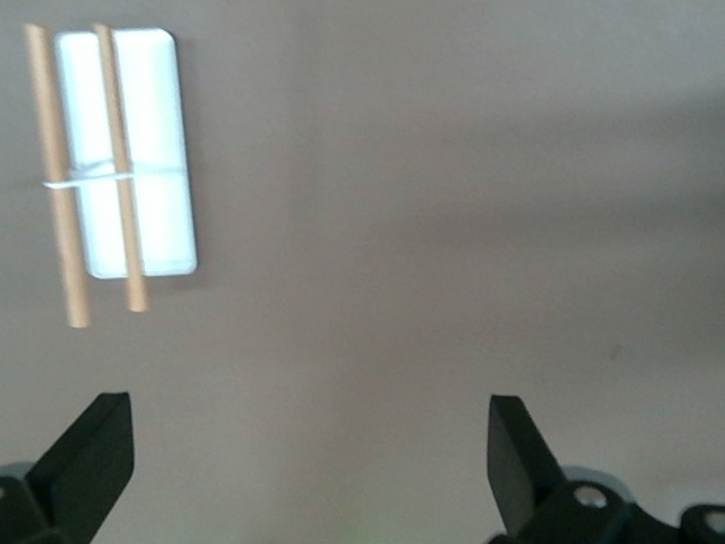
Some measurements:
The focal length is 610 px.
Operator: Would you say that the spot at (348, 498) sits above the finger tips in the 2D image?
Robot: No.
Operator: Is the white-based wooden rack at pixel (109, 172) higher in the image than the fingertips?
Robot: Yes.
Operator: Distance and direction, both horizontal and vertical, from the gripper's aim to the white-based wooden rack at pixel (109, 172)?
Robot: 18.9 cm left, then 5.8 cm up.
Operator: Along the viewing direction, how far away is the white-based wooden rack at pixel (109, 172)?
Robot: 50.4 cm.
